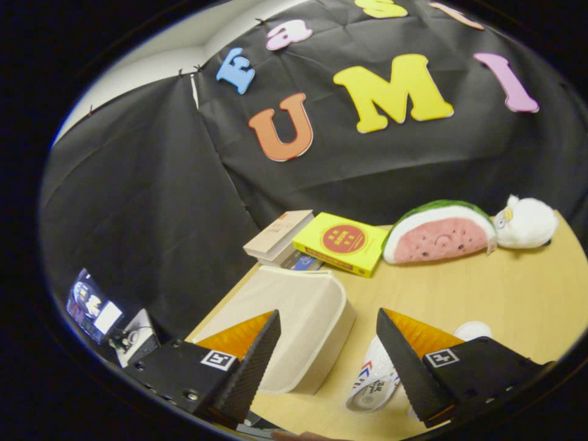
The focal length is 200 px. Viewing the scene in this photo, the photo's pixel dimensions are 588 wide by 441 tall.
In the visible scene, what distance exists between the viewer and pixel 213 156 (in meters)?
1.022

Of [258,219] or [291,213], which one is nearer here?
[291,213]

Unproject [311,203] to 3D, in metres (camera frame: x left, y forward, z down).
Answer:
(-0.076, 0.871, -0.089)

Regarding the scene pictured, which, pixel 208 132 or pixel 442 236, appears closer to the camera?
pixel 442 236

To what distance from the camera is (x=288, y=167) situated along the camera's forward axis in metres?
0.843

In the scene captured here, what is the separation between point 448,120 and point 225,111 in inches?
41.28

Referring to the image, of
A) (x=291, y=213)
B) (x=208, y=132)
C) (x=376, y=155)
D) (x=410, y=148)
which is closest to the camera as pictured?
(x=410, y=148)

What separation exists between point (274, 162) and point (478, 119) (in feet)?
2.765

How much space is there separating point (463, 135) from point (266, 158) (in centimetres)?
81.9

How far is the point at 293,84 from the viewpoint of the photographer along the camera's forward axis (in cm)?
62.3

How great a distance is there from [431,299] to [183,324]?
3.726ft

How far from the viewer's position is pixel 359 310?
37.7 centimetres

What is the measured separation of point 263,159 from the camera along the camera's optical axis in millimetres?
899

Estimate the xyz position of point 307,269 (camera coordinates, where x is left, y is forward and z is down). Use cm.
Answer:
(-3.7, 56.1, 16.5)

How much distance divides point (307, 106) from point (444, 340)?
0.827 m

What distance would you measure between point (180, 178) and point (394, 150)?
3.296 ft

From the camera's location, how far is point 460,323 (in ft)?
0.673

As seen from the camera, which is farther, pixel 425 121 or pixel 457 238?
pixel 425 121

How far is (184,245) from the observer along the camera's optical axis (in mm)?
898

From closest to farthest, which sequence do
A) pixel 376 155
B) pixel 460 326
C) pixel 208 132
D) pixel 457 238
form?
pixel 460 326 → pixel 457 238 → pixel 376 155 → pixel 208 132

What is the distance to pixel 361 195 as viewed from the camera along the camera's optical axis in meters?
0.716

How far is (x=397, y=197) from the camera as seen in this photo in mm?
633

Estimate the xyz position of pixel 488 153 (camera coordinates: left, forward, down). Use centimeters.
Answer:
(-58.0, 34.5, -25.6)
